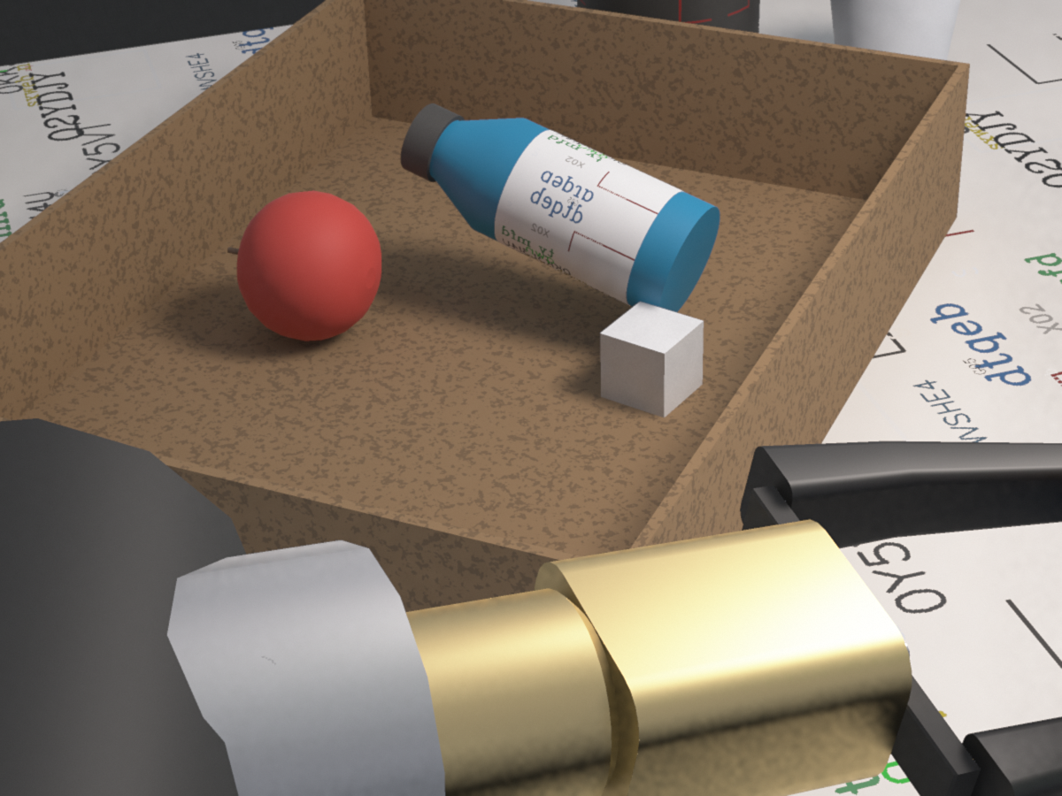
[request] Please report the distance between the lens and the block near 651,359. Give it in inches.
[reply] about 33.2 inches
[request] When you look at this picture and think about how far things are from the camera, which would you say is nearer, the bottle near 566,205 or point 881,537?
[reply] point 881,537
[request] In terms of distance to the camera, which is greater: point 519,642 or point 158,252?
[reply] point 158,252
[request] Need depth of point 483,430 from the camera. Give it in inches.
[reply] about 33.5 inches
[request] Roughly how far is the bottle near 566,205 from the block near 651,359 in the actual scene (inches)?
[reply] about 2.9 inches
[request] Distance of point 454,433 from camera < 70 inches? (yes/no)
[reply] yes
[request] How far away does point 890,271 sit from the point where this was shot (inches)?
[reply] about 35.2 inches
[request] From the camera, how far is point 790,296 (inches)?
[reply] about 36.7 inches
